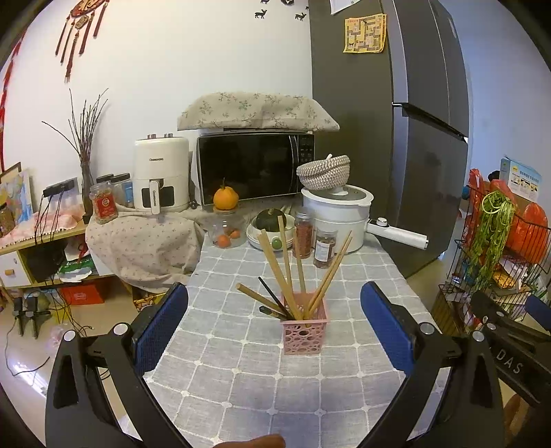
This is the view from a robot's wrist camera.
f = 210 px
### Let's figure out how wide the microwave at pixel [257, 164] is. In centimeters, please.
I'd put it at 25.7 cm.

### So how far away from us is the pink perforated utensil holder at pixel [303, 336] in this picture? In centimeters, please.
Around 32.4 cm.

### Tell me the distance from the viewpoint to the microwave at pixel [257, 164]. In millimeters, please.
Maybe 762 mm.

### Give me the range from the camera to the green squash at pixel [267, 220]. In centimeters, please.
69.3 cm or so.

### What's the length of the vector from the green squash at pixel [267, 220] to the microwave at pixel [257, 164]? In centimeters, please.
22.3 cm

